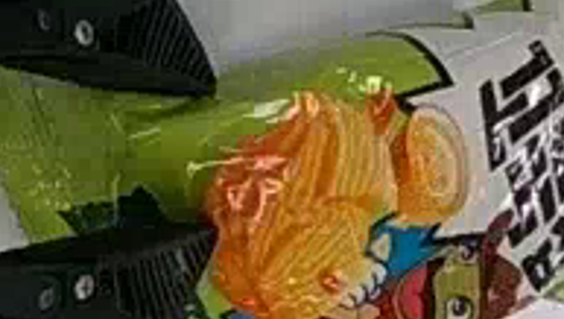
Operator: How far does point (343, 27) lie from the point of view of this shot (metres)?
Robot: It's about 0.265 metres away.
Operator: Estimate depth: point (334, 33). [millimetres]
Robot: Its depth is about 262 millimetres.
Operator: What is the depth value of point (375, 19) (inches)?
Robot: About 10.7 inches.
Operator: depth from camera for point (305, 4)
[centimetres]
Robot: 24.9 centimetres from the camera.
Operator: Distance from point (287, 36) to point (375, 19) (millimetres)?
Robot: They're about 45 millimetres apart.
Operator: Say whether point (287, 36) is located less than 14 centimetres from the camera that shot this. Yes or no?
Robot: No
